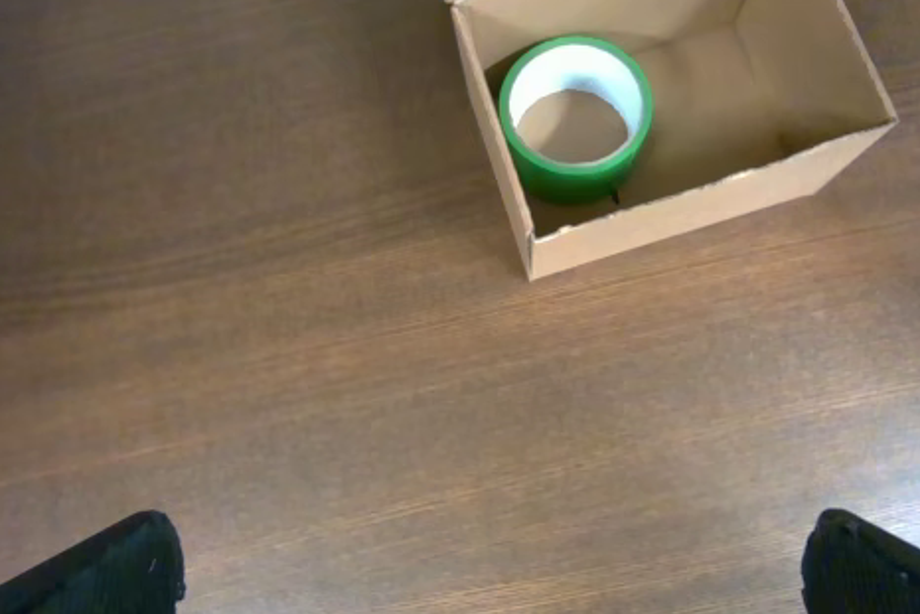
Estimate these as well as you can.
According to the wrist camera, the box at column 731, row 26 sits relative to the claw's center line at 5.8 cm up.
Relative to the gripper, the box is on the right.
Distance from the fingertips to the green roll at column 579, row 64: 35.6 cm.
The along-axis distance from the fingertips to the box works out to 41.1 cm.
